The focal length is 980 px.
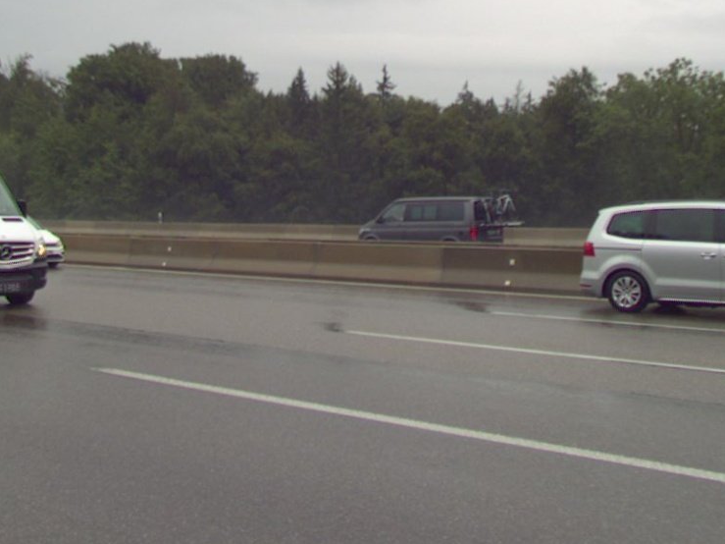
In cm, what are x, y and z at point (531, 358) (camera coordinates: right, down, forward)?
(168, 84, 1014)

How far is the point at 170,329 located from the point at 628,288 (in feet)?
23.0

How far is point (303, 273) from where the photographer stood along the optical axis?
75.5 feet

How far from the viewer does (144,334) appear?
1213 centimetres

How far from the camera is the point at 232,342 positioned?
36.7 feet

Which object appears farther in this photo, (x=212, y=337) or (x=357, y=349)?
(x=212, y=337)

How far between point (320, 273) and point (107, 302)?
7.34 metres

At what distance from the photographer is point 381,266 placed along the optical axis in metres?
21.7

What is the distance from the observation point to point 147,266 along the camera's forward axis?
26.5 m

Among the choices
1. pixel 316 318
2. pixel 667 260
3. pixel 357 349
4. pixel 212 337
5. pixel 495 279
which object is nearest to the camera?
pixel 357 349

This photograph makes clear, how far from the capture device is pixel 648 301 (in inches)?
596

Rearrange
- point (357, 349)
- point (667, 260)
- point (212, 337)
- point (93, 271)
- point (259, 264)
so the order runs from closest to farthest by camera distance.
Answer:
point (357, 349) → point (212, 337) → point (667, 260) → point (259, 264) → point (93, 271)

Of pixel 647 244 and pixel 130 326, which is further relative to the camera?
pixel 647 244

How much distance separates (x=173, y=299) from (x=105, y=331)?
482cm

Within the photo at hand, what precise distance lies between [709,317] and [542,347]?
475cm

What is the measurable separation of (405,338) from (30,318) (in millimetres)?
5695

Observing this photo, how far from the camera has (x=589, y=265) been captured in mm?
15454

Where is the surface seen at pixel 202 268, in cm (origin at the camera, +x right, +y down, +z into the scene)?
(-416, -9, 2515)

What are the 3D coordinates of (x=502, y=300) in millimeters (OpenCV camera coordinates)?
(2736, 533, 19701)

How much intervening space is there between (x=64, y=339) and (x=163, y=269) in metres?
14.9

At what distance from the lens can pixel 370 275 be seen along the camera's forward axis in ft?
71.6

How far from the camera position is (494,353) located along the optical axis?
10.3 metres

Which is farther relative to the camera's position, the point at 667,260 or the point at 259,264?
the point at 259,264
